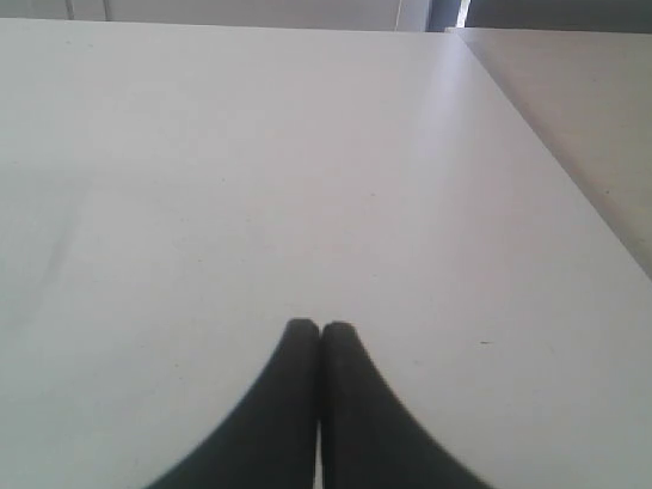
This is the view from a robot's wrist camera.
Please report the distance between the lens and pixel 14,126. Somewhere near 48.4 cm.
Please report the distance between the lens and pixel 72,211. Somewhere near 40.2 cm.
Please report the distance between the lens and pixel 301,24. Somewhere near 86.5 cm.
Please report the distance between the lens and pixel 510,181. Somewhere near 46.0 cm.
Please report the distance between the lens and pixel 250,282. Somewhere near 35.7 cm.
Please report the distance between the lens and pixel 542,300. Somewhere near 35.9 cm.
